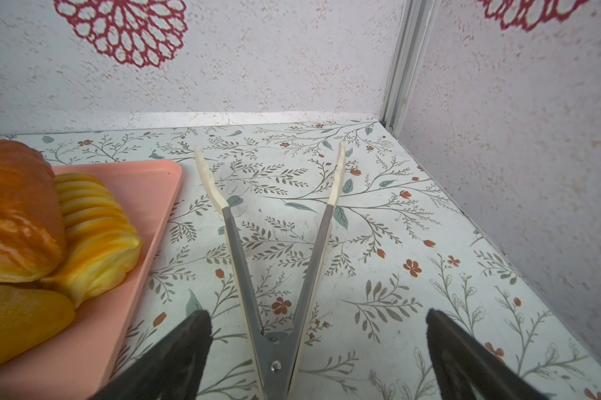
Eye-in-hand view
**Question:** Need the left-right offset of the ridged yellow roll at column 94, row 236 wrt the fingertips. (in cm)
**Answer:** 17.1 to the left

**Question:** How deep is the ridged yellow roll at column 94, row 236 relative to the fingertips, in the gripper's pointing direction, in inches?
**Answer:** 3.1

